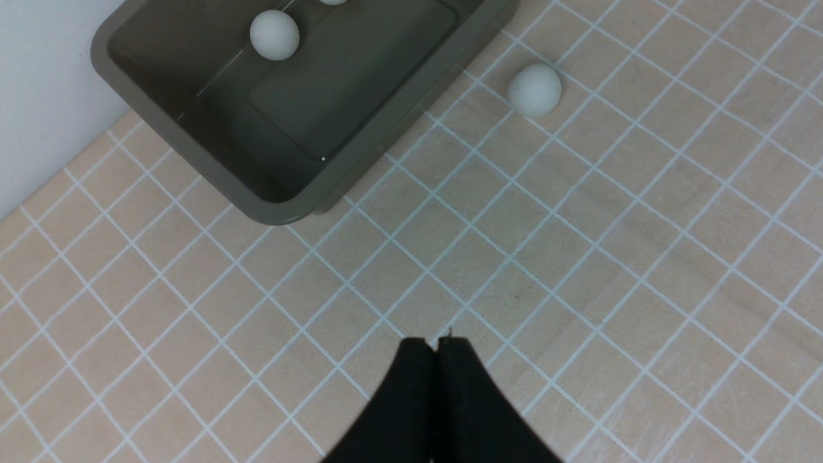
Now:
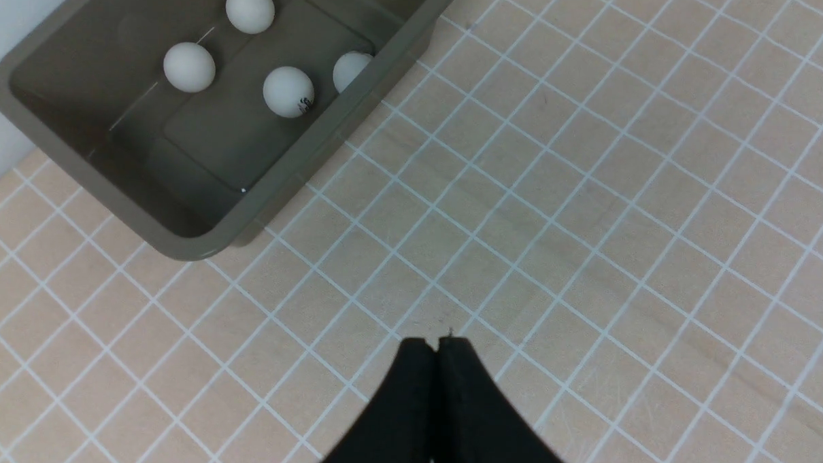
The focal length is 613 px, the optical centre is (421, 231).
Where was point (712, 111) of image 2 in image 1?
[819, 88]
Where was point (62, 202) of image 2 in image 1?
[151, 165]
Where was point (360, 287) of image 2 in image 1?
[435, 260]
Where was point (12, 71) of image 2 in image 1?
[111, 36]
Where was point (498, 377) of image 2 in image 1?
[573, 357]
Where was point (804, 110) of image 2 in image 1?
out of view
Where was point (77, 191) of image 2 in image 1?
[166, 154]
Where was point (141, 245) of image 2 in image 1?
[227, 208]
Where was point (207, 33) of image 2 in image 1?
[290, 2]
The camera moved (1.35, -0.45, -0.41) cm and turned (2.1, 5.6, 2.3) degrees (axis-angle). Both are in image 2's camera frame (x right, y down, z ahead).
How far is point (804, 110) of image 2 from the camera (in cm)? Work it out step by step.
Same point in image 1: out of view, so can't triangulate
Estimated depth ≈ 48.5 cm
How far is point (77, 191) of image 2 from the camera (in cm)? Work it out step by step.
Same point in image 1: (166, 154)
Lens distortion: small
Corrected for the turn = (166, 154) rotated by (-2.1, -5.6, -2.3) degrees = (91, 186)
Parallax in x = 91 − 77 = 14 px
Pixels from centre = 91 − 421 = -330 px
Depth = (focal length × move right − pixels from centre × move ahead) ÷ parallax = (613 × 1.35 − (-330) × (-0.41)) ÷ 14 = (827.55 − 135.3) ÷ 14 = 692.25 ÷ 14 = 49.4 cm
